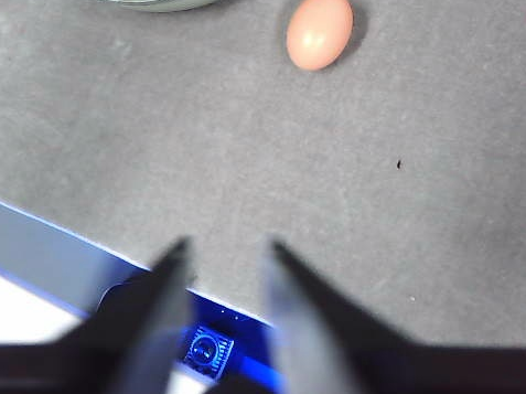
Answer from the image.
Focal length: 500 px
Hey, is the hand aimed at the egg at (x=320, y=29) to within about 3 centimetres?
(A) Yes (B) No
(B)
